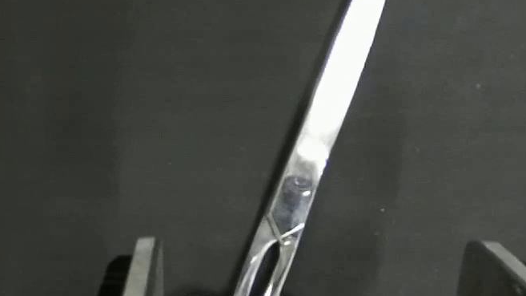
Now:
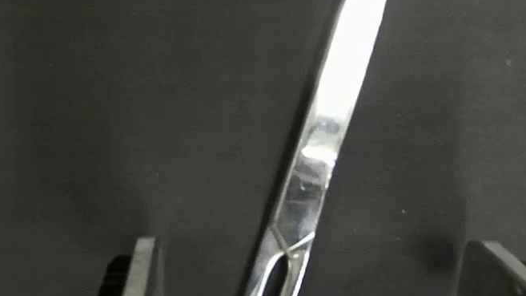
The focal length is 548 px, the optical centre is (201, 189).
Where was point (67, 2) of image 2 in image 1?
[101, 6]
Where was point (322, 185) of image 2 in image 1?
[313, 182]
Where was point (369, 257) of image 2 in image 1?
[351, 249]
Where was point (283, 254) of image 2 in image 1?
[276, 241]
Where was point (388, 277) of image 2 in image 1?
[367, 268]
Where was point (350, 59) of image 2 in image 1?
[343, 73]
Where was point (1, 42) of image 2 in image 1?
[39, 38]
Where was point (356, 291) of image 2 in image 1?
[338, 279]
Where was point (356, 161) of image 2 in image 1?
[344, 164]
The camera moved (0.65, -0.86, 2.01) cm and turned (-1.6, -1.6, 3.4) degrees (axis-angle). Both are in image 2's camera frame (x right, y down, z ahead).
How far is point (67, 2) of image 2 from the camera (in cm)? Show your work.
Same point in image 1: (101, 6)
Lens distortion: small
Corrected for the turn = (101, 6) rotated by (1.6, 1.6, -3.4) degrees = (105, -4)
Shift in x = 105 - 67 = 38 px
Pixels from centre = 105 - 201 = -96 px
Depth = (focal length * move right - pixels from centre * move ahead) / shift = (548 * 0.65 - (-96) * 2.01) / 38 = (356.2 - (-192.96)) / 38 = 549.16 / 38 = 14.5 cm
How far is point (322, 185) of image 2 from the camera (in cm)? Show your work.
Same point in image 1: (313, 182)
Lens distortion: small
Corrected for the turn = (313, 182) rotated by (1.6, 1.6, -3.4) degrees = (328, 159)
Shift in y = 159 - 185 = -26 px
Pixels from centre = 159 - 189 = -30 px
Depth = (focal length * move down - pixels from centre * move ahead) / shift = (548 * (-0.86) - (-30) * 2.01) / (-26) = (-471.28 - (-60.3)) / (-26) = -410.98 / (-26) = 15.8 cm
